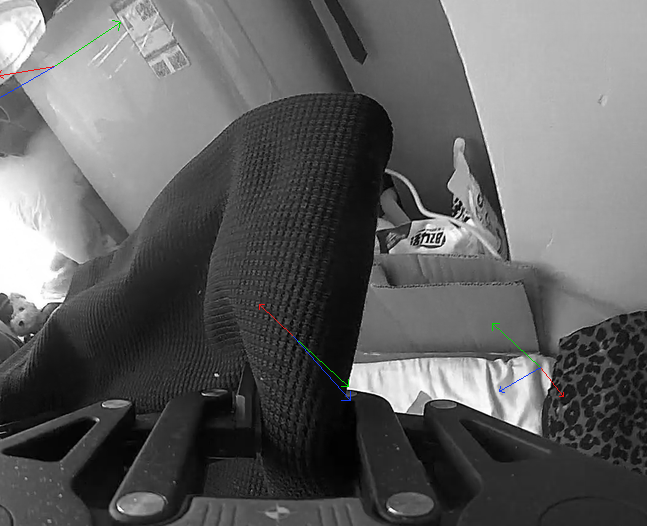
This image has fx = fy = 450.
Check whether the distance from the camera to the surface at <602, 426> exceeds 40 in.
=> no
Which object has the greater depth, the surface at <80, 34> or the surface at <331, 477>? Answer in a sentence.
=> Between the surface at <331, 477> and the surface at <80, 34>, the one that lies farther from the camera is the surface at <80, 34>.
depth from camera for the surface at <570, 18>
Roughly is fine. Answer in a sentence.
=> The surface at <570, 18> has a depth from the camera of 14 in.
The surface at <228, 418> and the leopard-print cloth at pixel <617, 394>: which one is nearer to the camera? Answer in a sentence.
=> Looking at the surface at <228, 418> and the leopard-print cloth at pixel <617, 394>, the camera sits closer to the surface at <228, 418>.
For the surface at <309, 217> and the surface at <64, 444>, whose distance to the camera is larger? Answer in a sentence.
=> In terms of distance to the camera, between the surface at <309, 217> and the surface at <64, 444> the larger belongs to the surface at <309, 217>.
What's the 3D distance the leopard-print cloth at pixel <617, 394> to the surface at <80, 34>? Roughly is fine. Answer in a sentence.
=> The leopard-print cloth at pixel <617, 394> and the surface at <80, 34> are 38 in apart.
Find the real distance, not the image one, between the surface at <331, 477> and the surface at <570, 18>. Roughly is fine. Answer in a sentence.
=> The distance from the surface at <331, 477> to the surface at <570, 18> is 18 in.
